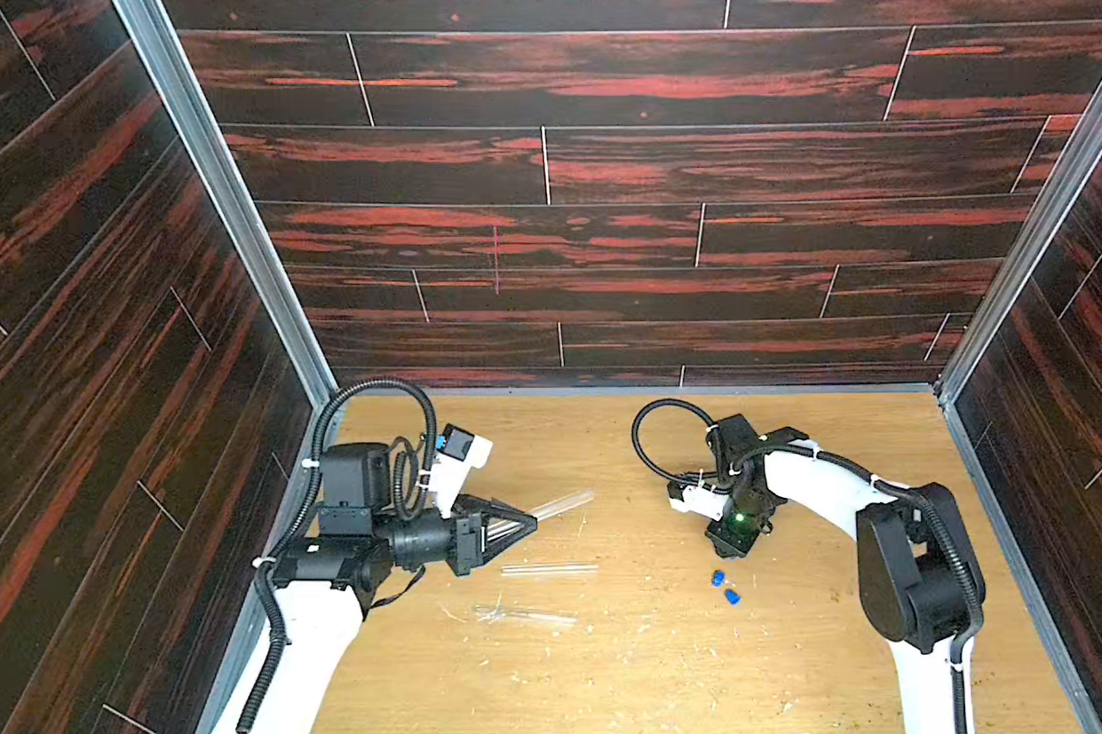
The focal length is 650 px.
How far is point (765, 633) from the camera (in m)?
0.93
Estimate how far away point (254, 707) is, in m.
0.44
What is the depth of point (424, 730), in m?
0.85
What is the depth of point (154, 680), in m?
0.80
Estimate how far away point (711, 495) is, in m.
0.93
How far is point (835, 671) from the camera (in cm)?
89.3
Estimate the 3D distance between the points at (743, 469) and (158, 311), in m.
0.74
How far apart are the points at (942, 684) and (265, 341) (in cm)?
108.3
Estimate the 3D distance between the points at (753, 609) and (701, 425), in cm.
28.5
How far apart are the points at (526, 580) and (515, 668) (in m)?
0.14
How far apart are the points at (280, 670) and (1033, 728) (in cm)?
89.2
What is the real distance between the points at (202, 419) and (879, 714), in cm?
99.1
